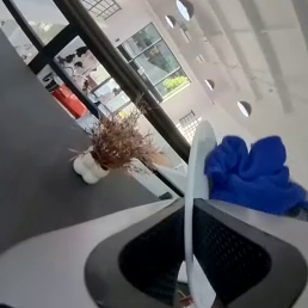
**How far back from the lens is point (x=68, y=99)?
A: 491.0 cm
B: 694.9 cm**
A

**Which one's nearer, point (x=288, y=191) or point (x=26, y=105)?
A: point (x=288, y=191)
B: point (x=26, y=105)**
A

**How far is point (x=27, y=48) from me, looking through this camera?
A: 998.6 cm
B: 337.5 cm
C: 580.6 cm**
B

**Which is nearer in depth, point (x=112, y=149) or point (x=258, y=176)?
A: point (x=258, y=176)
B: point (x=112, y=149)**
A

